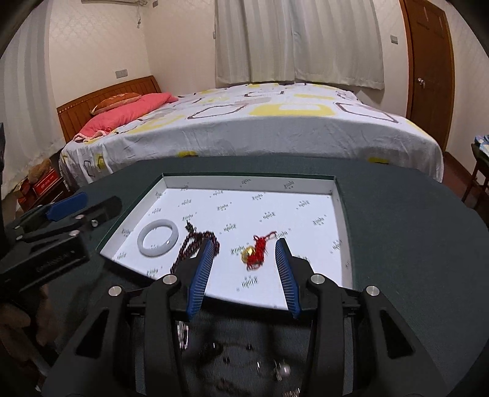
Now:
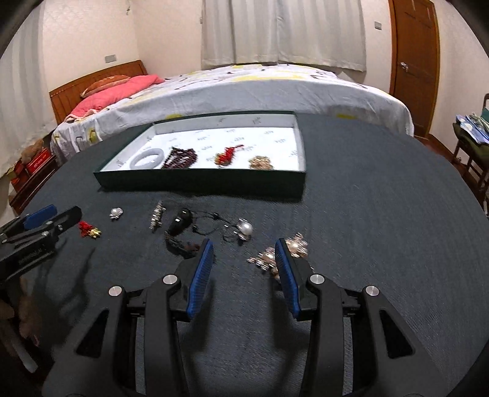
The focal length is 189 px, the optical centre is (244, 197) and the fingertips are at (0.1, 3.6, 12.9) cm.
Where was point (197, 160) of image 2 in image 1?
[220, 250]
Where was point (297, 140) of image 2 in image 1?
[339, 219]
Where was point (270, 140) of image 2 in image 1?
[307, 219]
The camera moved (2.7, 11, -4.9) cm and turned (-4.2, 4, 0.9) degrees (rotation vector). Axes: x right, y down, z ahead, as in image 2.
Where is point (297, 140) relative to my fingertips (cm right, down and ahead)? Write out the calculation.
Same point in image 1: (339, 219)
Lens distortion: too large to triangulate
Estimated depth: about 28.1 cm
Right of the camera: about 8.4 cm
Down from the camera: about -9.0 cm
Offset = (right, down, depth) - fingertips = (8.4, -9.0, 28.1) - (0.1, 3.6, 12.9) = (8.3, -12.6, 15.2) cm
Would closing now pinch that exact spot? no
